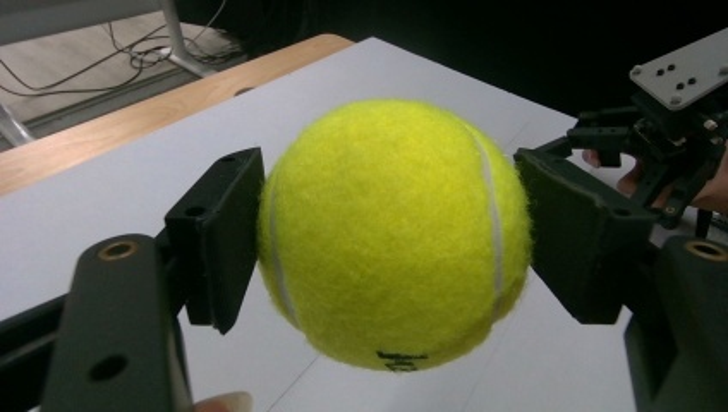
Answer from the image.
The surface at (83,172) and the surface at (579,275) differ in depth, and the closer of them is the surface at (579,275).
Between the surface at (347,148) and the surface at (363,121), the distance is 0.7 centimetres.
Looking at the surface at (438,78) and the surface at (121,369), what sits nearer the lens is the surface at (121,369).
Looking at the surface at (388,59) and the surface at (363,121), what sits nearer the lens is the surface at (363,121).
